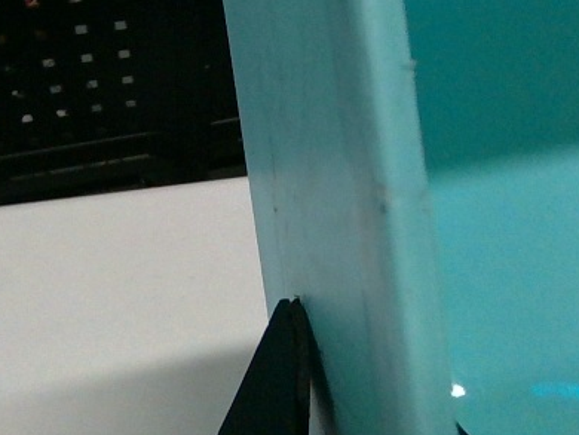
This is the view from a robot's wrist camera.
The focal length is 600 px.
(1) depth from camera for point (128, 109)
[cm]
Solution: 60.7 centimetres.
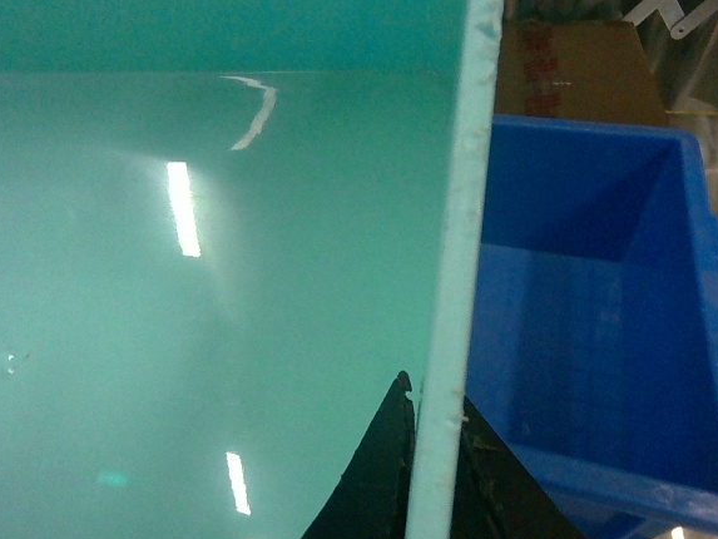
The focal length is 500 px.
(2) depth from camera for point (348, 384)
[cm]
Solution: 14.5 centimetres.
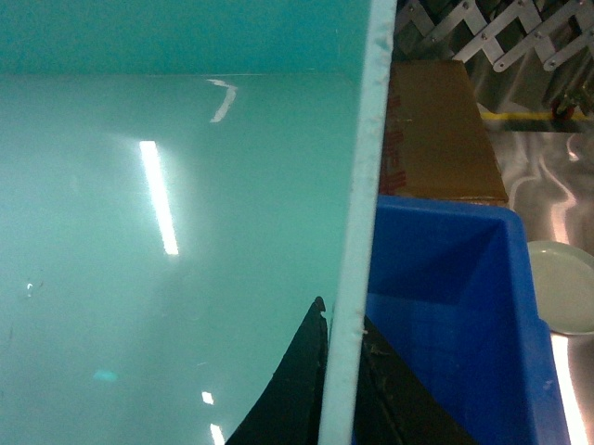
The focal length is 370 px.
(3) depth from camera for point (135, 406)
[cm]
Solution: 15.2 centimetres.
